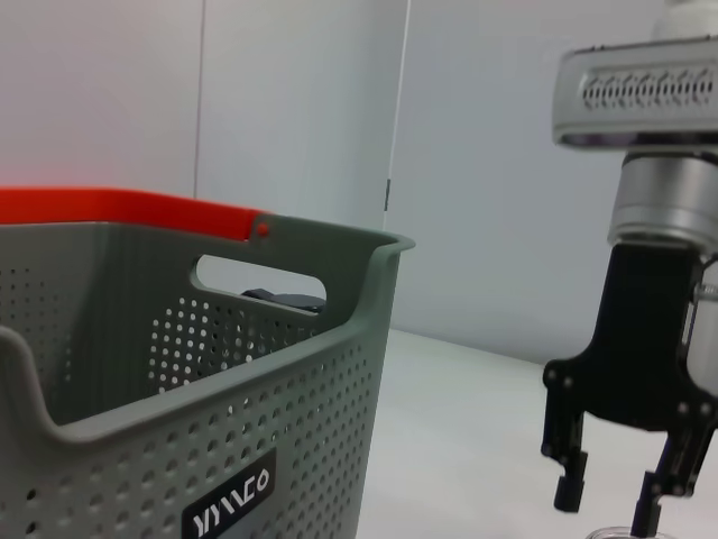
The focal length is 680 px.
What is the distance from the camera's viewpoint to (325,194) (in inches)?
31.13

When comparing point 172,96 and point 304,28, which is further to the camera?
point 304,28

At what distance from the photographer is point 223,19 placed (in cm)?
58.7

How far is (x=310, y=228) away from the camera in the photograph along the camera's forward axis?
0.45m

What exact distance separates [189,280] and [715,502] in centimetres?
44.4

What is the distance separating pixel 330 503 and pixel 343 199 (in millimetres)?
516

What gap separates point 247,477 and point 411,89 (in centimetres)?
71.8

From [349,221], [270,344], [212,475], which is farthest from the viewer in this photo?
[349,221]

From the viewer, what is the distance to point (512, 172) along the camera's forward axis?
86.9 cm

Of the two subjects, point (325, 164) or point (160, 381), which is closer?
point (160, 381)

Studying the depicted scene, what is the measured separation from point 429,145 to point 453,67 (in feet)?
0.33

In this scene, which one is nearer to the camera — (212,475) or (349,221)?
(212,475)

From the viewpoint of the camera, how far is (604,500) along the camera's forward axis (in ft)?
1.73

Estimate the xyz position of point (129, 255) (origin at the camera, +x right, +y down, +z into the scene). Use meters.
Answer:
(-0.163, -0.013, 0.502)

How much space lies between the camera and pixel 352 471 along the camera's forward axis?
1.261 feet

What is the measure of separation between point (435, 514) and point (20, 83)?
0.40m

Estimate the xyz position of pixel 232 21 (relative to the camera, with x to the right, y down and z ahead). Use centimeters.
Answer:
(-10.3, -21.9, 59.7)

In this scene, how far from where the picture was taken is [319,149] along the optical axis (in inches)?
29.92

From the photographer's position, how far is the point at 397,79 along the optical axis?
89.5cm

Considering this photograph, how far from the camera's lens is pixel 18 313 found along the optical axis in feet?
1.49

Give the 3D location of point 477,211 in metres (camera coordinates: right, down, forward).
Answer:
(0.164, -0.081, 0.894)

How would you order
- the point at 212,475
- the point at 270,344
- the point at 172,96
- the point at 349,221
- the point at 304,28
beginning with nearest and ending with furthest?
the point at 212,475 → the point at 270,344 → the point at 172,96 → the point at 304,28 → the point at 349,221

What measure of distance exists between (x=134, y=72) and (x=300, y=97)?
0.733 feet
